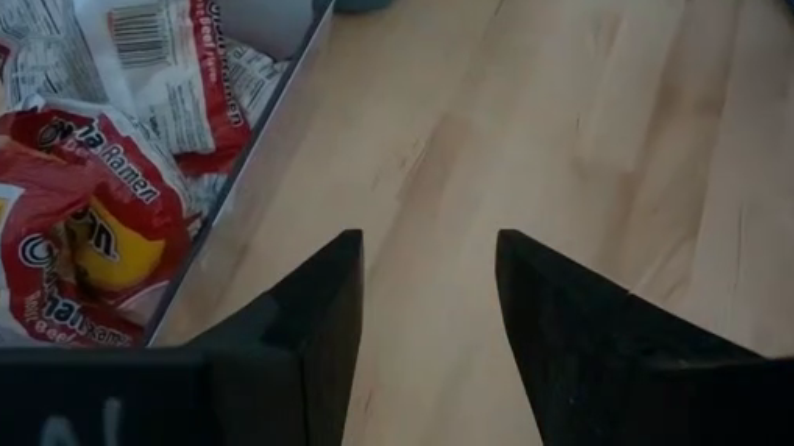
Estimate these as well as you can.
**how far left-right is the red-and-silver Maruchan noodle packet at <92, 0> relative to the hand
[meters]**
left by 0.137

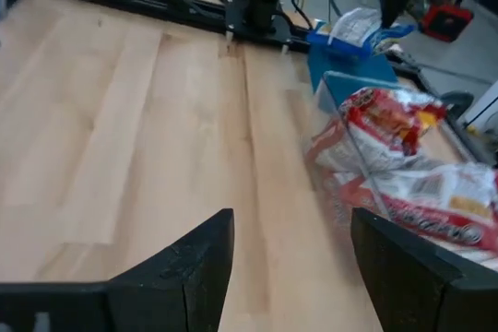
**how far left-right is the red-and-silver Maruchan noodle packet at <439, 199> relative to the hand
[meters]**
right by 0.146

